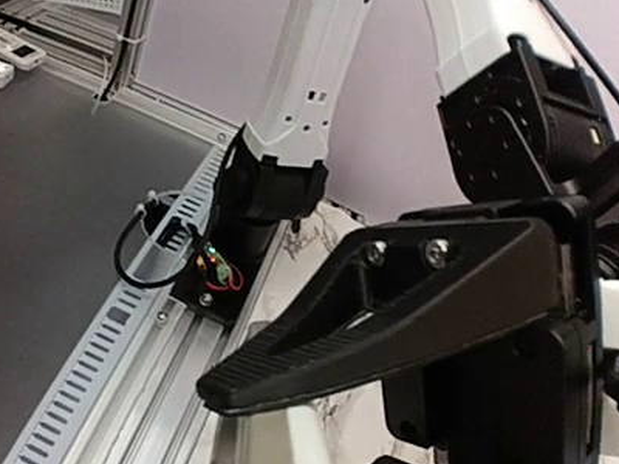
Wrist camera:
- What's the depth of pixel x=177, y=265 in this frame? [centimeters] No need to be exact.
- approximately 52 centimeters
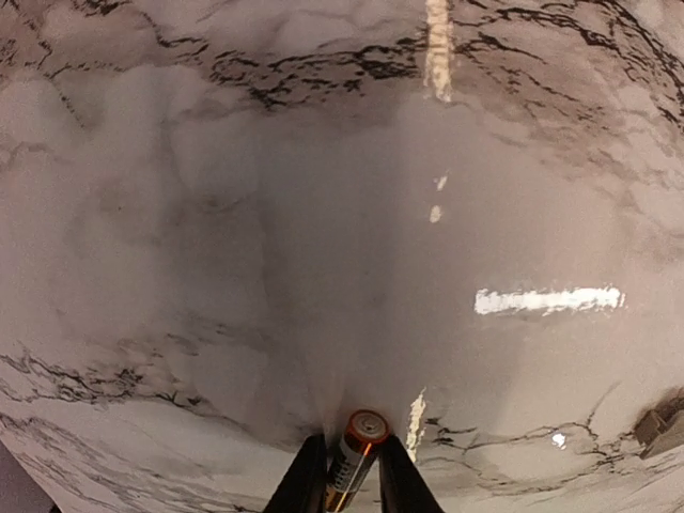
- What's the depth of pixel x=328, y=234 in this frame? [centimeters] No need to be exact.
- approximately 7 centimeters
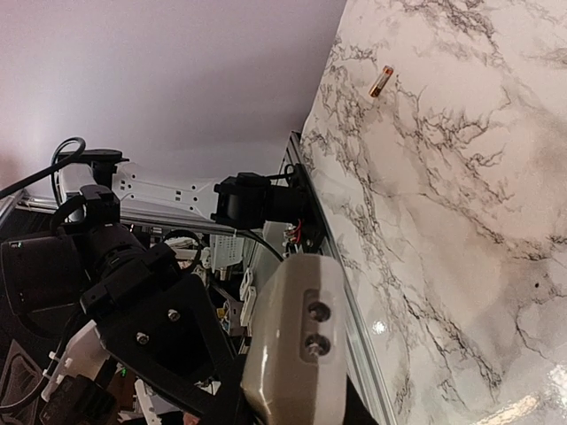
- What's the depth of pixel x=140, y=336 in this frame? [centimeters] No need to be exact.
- approximately 14 centimeters
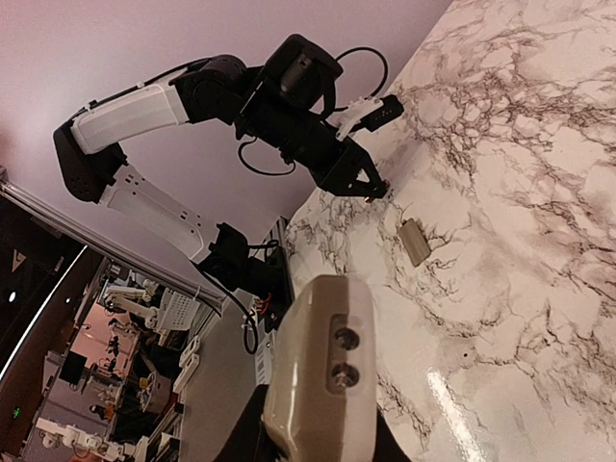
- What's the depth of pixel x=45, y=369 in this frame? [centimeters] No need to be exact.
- approximately 252 centimeters
